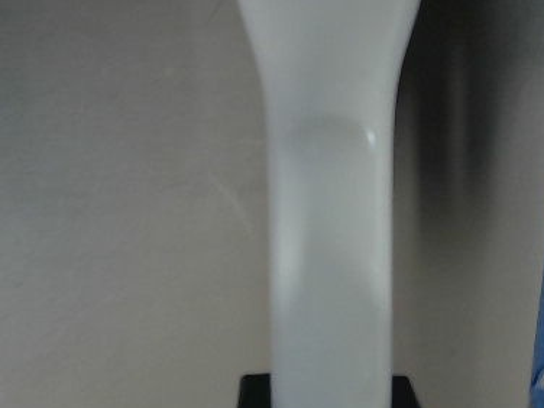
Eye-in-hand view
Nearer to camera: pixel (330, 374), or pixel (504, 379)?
Pixel (330, 374).
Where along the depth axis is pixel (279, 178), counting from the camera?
About 15.2 centimeters.
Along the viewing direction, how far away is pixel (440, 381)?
About 37.9 centimeters.
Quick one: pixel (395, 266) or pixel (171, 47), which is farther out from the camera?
Pixel (395, 266).
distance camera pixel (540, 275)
About 35.5 centimeters.
